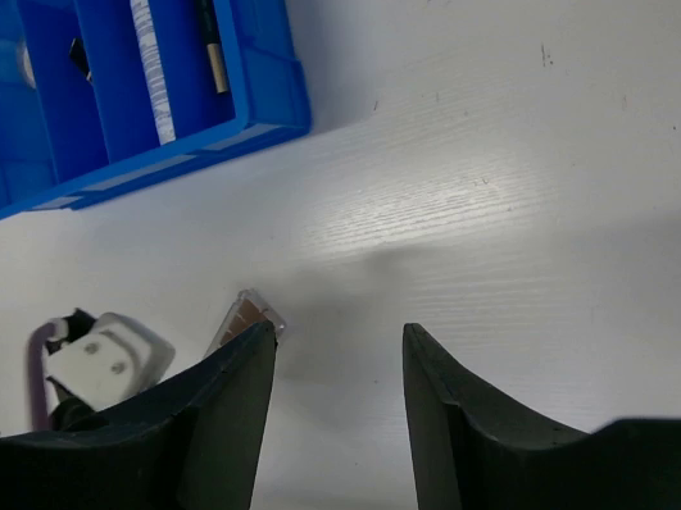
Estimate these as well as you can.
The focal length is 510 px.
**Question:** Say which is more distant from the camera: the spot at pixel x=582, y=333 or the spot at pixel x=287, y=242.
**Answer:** The spot at pixel x=287, y=242 is more distant.

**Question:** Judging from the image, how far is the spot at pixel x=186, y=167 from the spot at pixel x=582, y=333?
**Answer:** ~34.8 centimetres

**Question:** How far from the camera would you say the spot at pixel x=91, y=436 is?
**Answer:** Close to 6.7 centimetres.

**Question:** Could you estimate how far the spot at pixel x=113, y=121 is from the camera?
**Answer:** Its depth is about 42.8 centimetres.

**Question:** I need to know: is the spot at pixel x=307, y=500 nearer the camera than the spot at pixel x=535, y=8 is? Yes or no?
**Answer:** no

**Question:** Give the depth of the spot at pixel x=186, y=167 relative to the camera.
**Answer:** 45.5 centimetres or so.

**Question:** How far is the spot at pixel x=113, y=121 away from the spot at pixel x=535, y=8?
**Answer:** The distance is about 33.5 centimetres.

